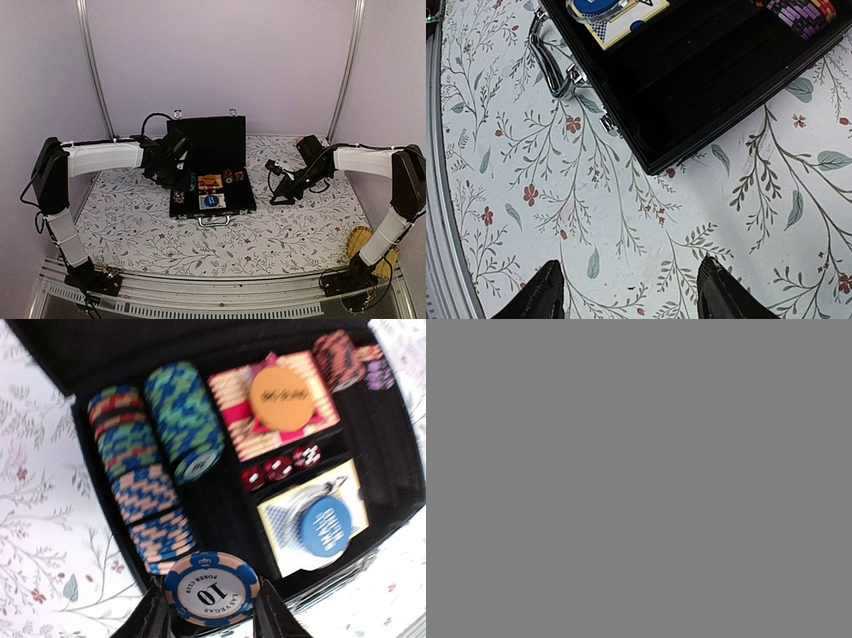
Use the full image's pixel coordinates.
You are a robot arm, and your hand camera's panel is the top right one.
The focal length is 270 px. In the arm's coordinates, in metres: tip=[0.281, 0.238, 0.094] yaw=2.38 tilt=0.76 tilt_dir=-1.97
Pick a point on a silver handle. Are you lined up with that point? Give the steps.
Silver handle: pixel (549, 60)
Spot straight below the gripper: (670, 242)
Error right in the picture ≈ -0.106 m
Error up in the picture ≈ 0.162 m
Picture right, in the arm's axes = (cos(yaw), sin(yaw)) = (cos(2.38), sin(2.38)) = (-0.724, 0.690)
Picture up, in the arm's axes = (-sin(yaw), cos(yaw)) = (-0.690, -0.724)
Move = error right × picture right + error up × picture up = -0.106 × (-0.724, 0.690) + 0.162 × (-0.690, -0.724) = (-0.035, -0.190) m
New position = tip + move = (0.281, 0.238) + (-0.035, -0.190) = (0.246, 0.048) m
Distance to move = √((-0.035)² + (-0.190)²) = 0.193 m
Lined up (within 0.02 m)? 0.193 ≥ 0.02, so no
